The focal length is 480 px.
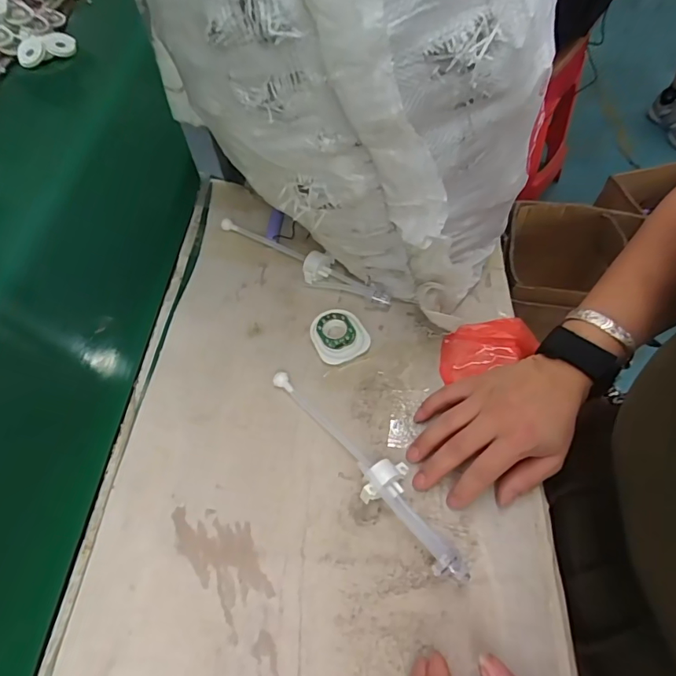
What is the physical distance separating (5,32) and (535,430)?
3.367 ft

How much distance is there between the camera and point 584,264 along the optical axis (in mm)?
1249

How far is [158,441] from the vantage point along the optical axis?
1.315 feet

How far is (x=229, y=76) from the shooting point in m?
0.312

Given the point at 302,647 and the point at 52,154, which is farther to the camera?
the point at 52,154

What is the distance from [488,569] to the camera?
334 mm

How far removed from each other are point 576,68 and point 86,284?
4.551 ft

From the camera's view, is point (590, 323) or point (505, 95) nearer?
point (505, 95)

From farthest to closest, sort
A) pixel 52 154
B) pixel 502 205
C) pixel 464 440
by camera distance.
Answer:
pixel 52 154, pixel 502 205, pixel 464 440

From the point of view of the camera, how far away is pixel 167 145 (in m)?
0.917

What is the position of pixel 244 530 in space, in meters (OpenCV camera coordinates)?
(-0.070, 0.146, 0.361)

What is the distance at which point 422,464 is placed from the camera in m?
0.370

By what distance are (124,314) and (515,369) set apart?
0.859m

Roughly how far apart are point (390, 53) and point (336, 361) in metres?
0.244

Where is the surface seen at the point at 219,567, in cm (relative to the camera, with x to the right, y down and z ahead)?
(-8.7, 16.8, 34.9)

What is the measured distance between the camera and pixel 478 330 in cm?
43.4

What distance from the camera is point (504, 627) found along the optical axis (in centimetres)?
31.4

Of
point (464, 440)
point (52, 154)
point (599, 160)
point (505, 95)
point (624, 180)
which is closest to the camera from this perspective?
point (505, 95)

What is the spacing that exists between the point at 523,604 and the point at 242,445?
0.779 feet

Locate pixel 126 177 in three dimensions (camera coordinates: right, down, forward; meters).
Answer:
(-0.411, -0.312, 0.926)

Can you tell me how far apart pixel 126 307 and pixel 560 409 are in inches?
35.62

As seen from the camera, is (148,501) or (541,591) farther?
(148,501)

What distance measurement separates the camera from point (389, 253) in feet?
1.375
